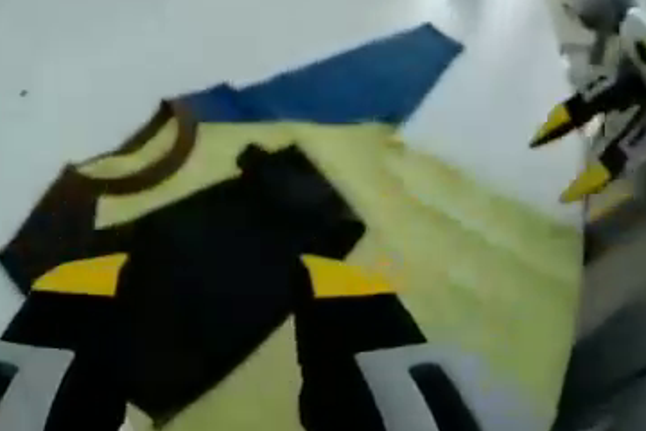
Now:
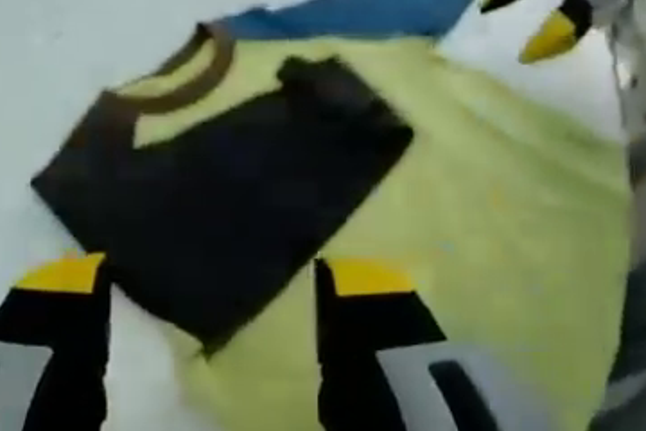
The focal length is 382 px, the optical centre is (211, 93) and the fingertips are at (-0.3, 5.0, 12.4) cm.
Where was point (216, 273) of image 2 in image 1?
[169, 356]
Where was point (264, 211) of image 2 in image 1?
[217, 300]
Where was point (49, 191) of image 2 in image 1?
[14, 266]
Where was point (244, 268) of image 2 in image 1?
[196, 353]
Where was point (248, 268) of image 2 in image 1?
[199, 353]
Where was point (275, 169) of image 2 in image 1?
[229, 260]
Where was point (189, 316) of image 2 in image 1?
[143, 394]
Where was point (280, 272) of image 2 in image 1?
[230, 355]
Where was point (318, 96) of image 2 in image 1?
[275, 187]
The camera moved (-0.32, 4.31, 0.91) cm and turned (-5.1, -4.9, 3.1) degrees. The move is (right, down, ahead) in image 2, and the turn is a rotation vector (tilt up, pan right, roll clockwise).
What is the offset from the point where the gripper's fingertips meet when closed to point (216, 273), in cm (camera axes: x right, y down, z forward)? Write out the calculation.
Match in image 1: (169, 356)
Lens distortion: too large to triangulate
Estimated depth: about 19.6 cm
Right of the camera: about 0.3 cm
Down from the camera: about 10.1 cm
From the fingertips = (right, down, depth) - fingertips = (0.3, 10.1, 19.6) - (-0.3, 5.0, 12.4) = (0.6, 5.1, 7.2) cm
Would the fingertips close on that exact spot? no
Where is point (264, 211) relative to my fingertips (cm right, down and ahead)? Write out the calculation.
Match in image 1: (217, 300)
Lens distortion: too large to triangulate
Estimated depth: about 22.4 cm
Right of the camera: about 3.3 cm
Down from the camera: about 7.2 cm
From the fingertips = (right, down, depth) - fingertips = (3.3, 7.2, 22.4) - (-0.3, 5.0, 12.4) = (3.6, 2.2, 10.0) cm
Would the fingertips close on that exact spot? no
